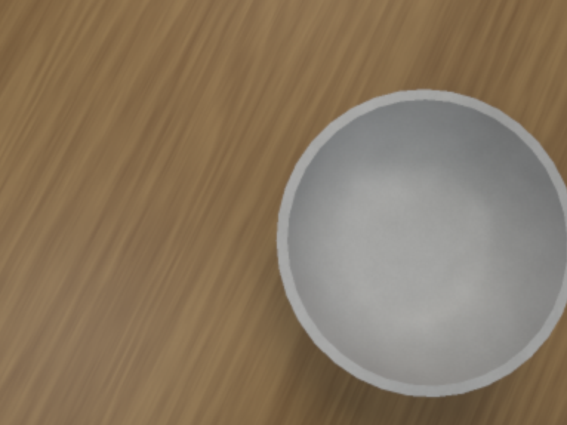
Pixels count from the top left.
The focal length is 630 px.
The straight-line distance between pixel (x=165, y=67) and the bowl at (x=427, y=243) is 4 inches.
The depth of pixel (x=94, y=165) is 8 inches.
Along the camera's viewing axis, the bowl at (x=427, y=243) is 8 inches out.
Along the camera's viewing axis, pixel (x=243, y=42) is 8 inches out.
The camera is separated from pixel (x=196, y=393) by 8 inches.
The distance from the camera to pixel (x=225, y=384) is 8 inches.
Pixel (x=190, y=175) has a depth from the camera of 8 inches.
The distance between the camera and pixel (x=165, y=67) comes out to 8 inches.
